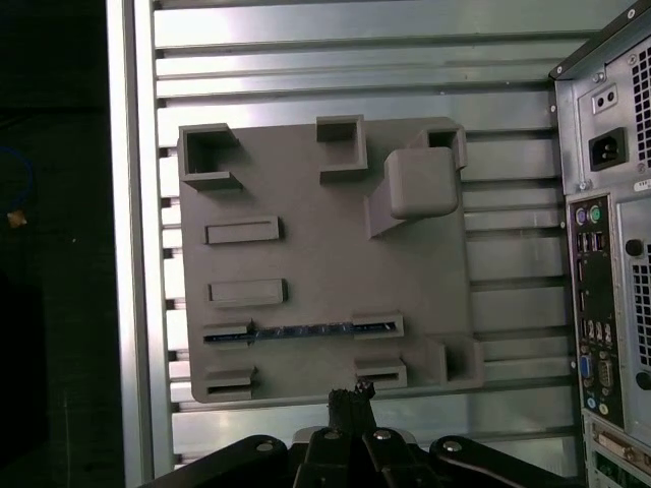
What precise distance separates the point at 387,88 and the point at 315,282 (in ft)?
0.539

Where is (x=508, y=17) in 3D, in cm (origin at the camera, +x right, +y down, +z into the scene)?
(15.0, -18.9, 32.5)

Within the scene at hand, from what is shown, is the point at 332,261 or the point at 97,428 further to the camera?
the point at 97,428

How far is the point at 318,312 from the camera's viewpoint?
307 millimetres

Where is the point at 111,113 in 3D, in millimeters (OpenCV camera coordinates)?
(-168, -108, 316)

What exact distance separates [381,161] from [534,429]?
0.796 ft

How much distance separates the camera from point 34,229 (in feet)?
3.705

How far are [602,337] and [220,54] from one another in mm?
356

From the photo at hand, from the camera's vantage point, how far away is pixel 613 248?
10.34 inches

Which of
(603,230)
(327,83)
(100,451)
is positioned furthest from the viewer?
(100,451)

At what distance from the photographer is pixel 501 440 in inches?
12.34

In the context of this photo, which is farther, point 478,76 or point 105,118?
point 105,118

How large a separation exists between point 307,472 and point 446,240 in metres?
0.249

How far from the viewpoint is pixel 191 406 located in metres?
0.311

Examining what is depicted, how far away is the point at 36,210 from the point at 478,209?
4.081 ft

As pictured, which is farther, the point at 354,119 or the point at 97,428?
the point at 97,428

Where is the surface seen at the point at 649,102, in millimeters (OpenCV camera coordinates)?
(204, -92, 250)

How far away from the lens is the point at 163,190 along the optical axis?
12.40 inches

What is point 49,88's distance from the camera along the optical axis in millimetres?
1148

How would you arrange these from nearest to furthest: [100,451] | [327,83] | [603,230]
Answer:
[603,230], [327,83], [100,451]

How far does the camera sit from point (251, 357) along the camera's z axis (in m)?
0.305

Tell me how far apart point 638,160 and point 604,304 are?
9.7cm

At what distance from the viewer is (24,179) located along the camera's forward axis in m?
1.135
